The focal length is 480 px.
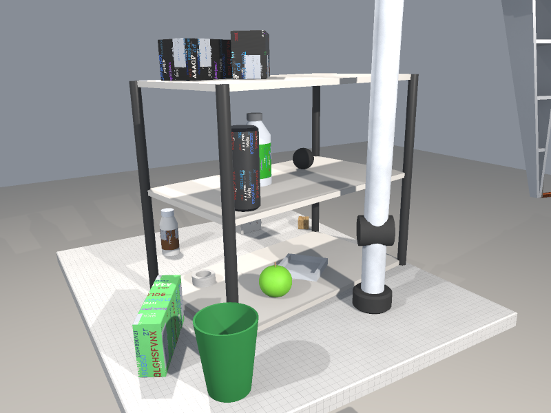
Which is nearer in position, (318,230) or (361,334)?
(361,334)

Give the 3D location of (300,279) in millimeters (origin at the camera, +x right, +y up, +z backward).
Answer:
(52, -152, -996)

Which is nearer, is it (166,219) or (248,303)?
(248,303)

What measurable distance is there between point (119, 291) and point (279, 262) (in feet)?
1.14

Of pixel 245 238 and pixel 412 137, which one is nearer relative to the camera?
pixel 412 137

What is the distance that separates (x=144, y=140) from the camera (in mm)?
895

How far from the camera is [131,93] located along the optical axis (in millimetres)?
865

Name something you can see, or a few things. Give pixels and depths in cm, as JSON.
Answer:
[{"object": "ball", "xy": [303, 158], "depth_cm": 104.4}, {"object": "cup", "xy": [226, 350], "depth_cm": 62.0}, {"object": "box", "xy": [195, 59], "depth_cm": 81.5}, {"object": "tray", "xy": [304, 266], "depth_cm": 105.1}]

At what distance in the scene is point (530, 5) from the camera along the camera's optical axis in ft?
0.80

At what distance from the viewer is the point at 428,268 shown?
110.04 inches

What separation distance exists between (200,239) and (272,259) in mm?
253

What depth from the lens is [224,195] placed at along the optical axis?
710 millimetres

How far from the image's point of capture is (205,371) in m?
0.65

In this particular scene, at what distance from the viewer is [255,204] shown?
0.78m

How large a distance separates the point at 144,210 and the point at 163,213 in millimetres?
205

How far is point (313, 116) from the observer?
1.19 meters

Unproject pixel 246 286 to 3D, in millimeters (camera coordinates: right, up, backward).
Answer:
(-59, -161, -973)

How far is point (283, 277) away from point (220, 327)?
0.746ft
